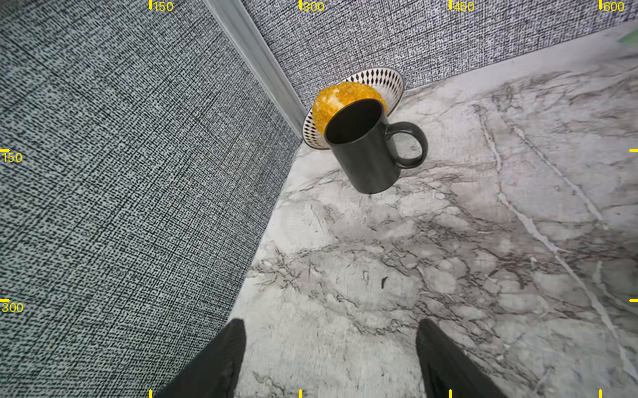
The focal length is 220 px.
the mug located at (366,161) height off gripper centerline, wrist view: 0.3 cm up
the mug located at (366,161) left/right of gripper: right
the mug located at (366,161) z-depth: 28.4 cm
